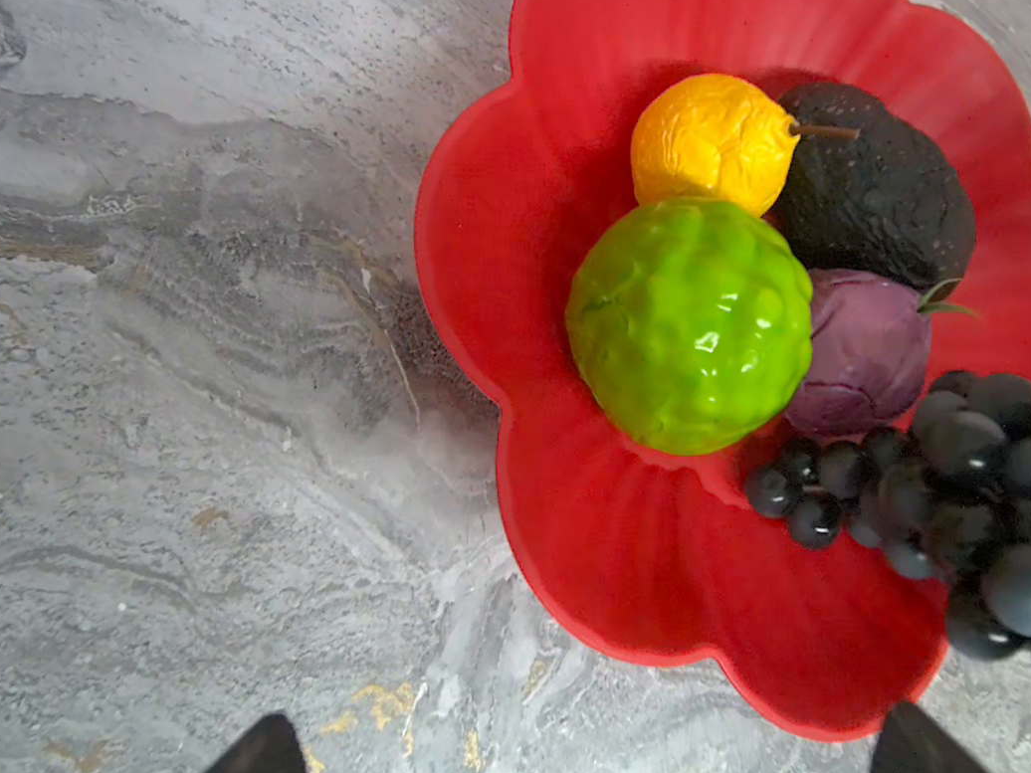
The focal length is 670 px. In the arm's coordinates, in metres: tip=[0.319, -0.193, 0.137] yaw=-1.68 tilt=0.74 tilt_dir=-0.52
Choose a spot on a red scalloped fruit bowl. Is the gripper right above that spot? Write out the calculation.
Red scalloped fruit bowl: at (676, 579)
Spot straight below the gripper: (445, 616)
Offset right in the picture ≈ 0.065 m
Offset up in the picture ≈ 0.010 m
Picture right, in the arm's axes = (cos(yaw), sin(yaw)) = (cos(-1.68), sin(-1.68)) = (-0.109, -0.994)
Picture up, in the arm's axes = (-sin(yaw), cos(yaw)) = (0.994, -0.109)
Move = offset right · picture right + offset up · picture up = 0.065 · (-0.109, -0.994) + 0.010 · (0.994, -0.109) = (0.003, -0.066) m
Target = tip + move = (0.319, -0.193) + (0.003, -0.066) = (0.322, -0.259) m
Length of the move = √(0.003² + (-0.066)²) = 0.066 m
Lined up (within 0.02 m)? 0.066 ≥ 0.02, so no
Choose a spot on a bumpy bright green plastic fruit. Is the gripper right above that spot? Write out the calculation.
Bumpy bright green plastic fruit: at (689, 305)
Spot straight below the gripper: (445, 616)
Offset right in the picture ≈ 0.052 m
Offset up in the picture ≈ 0.080 m
Picture right, in the arm's axes = (cos(yaw), sin(yaw)) = (cos(-1.68), sin(-1.68)) = (-0.109, -0.994)
Picture up, in the arm's axes = (-sin(yaw), cos(yaw)) = (0.994, -0.109)
Move = offset right · picture right + offset up · picture up = 0.052 · (-0.109, -0.994) + 0.080 · (0.994, -0.109) = (0.074, -0.060) m
Target = tip + move = (0.319, -0.193) + (0.074, -0.060) = (0.393, -0.253) m
Length of the move = √(0.074² + (-0.060)²) = 0.095 m
Lined up (within 0.02 m)? 0.095 ≥ 0.02, so no
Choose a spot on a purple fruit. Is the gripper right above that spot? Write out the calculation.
Purple fruit: at (861, 384)
Spot straight below the gripper: (445, 616)
Offset right in the picture ≈ 0.122 m
Offset up in the picture ≈ 0.066 m
Picture right, in the arm's axes = (cos(yaw), sin(yaw)) = (cos(-1.68), sin(-1.68)) = (-0.109, -0.994)
Picture up, in the arm's axes = (-sin(yaw), cos(yaw)) = (0.994, -0.109)
Move = offset right · picture right + offset up · picture up = 0.122 · (-0.109, -0.994) + 0.066 · (0.994, -0.109) = (0.052, -0.128) m
Target = tip + move = (0.319, -0.193) + (0.052, -0.128) = (0.371, -0.321) m
Length of the move = √(0.052² + (-0.128)²) = 0.138 m
Lined up (within 0.02 m)? 0.138 ≥ 0.02, so no
